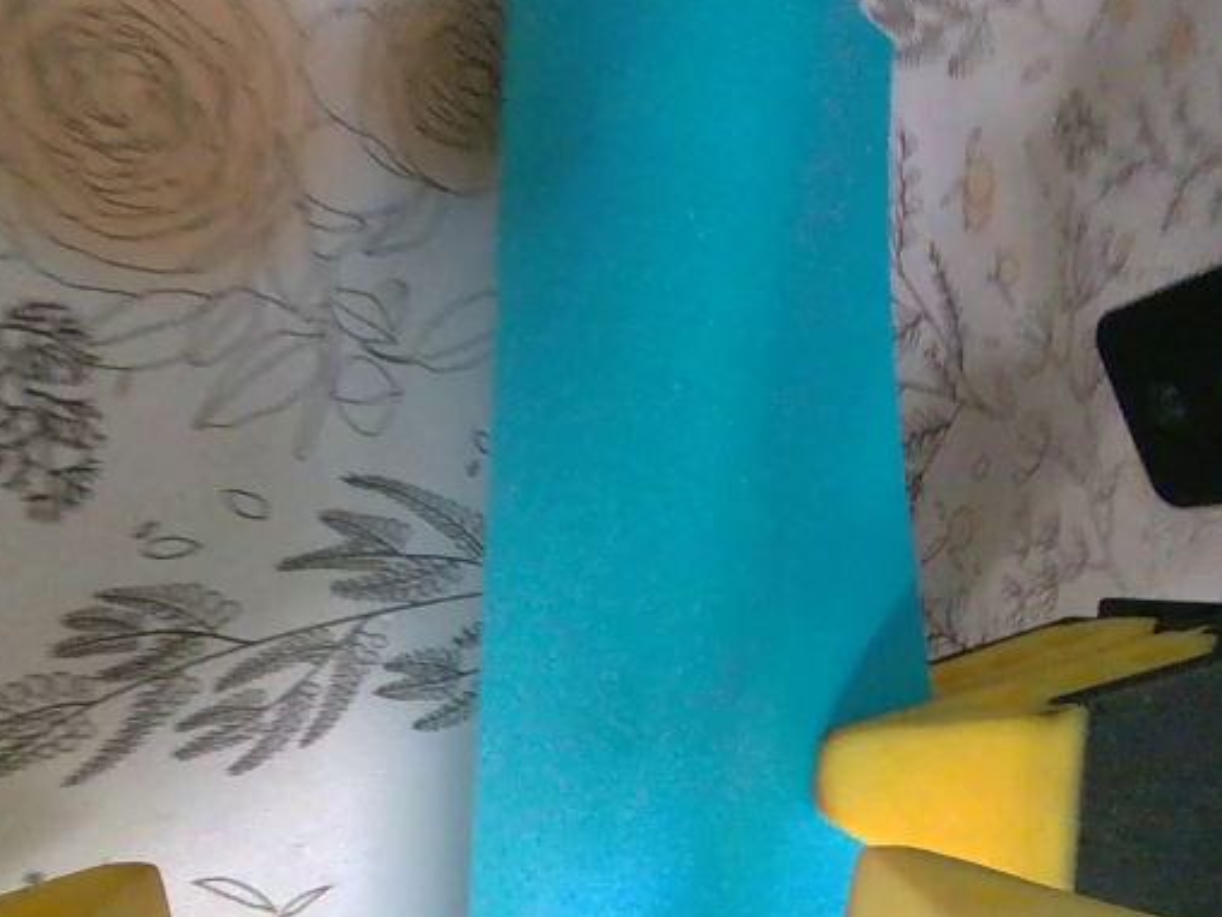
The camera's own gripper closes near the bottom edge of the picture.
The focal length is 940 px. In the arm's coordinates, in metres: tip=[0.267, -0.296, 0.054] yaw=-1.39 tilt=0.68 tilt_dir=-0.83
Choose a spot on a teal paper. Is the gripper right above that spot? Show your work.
Teal paper: pixel (704, 558)
Where the gripper would land: (345, 795)
Error right in the image ≈ 0.053 m
Error up in the image ≈ 0.029 m
Image right, in the arm's axes = (cos(yaw), sin(yaw)) = (cos(-1.39), sin(-1.39)) = (0.180, -0.984)
Image up, in the arm's axes = (-sin(yaw), cos(yaw)) = (0.984, 0.180)
Move = error right × image right + error up × image up = 0.053 × (0.180, -0.984) + 0.029 × (0.984, 0.180) = (0.038, -0.047) m
New position = tip + move = (0.267, -0.296) + (0.038, -0.047) = (0.305, -0.343) m
Length of the move = √(0.038² + (-0.047)²) = 0.060 m
Lined up (within 0.02 m)? 0.060 ≥ 0.02, so no
